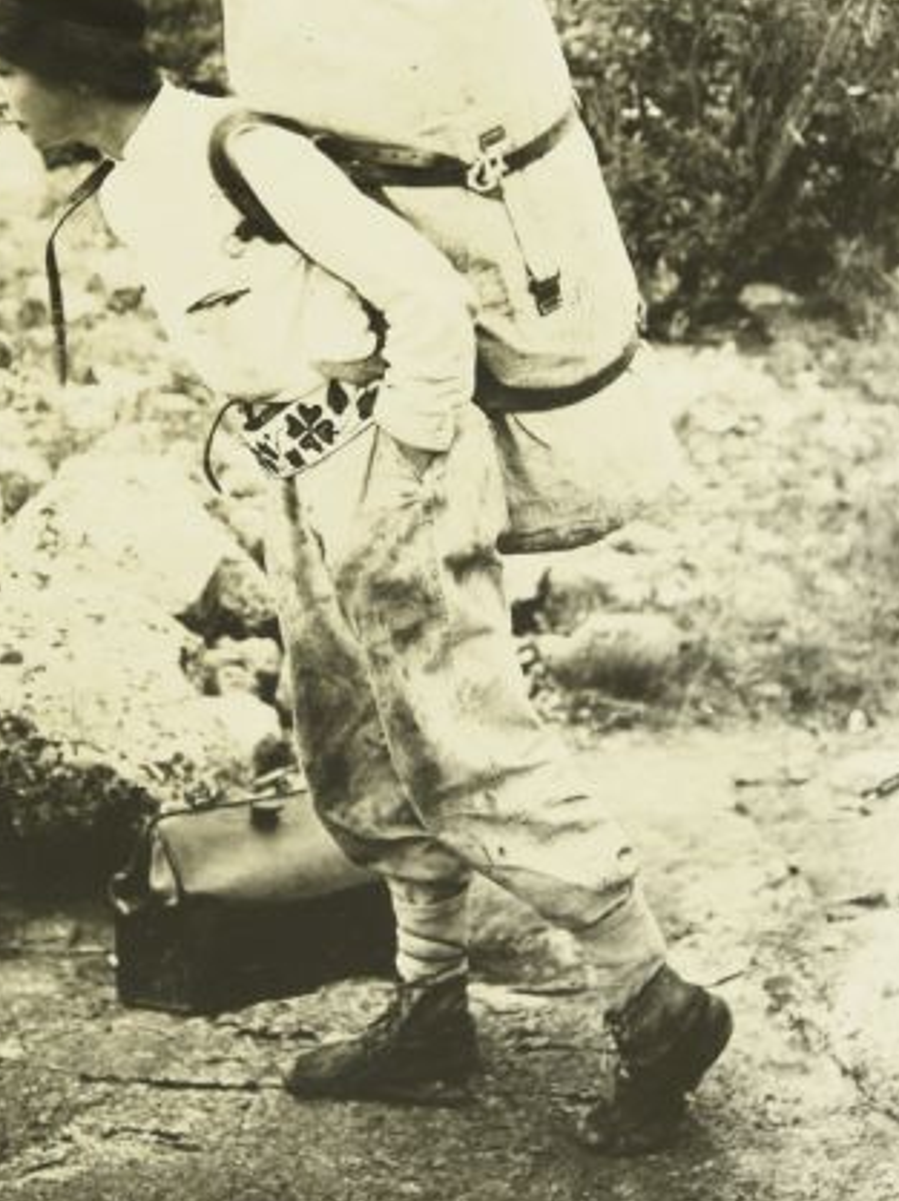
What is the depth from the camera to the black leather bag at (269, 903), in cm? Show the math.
Edges: (112, 906), (391, 908)
Actual span across the line of sight ≈ 30.7 cm
Span in the image = √((391 − 112)² + (908 − 906)²) = 279 px
Focal length ≈ 2220 px
Distance = focal length × actual span ÷ span in the image = 2220 × 30.7 ÷ 279 = 244.3 cm
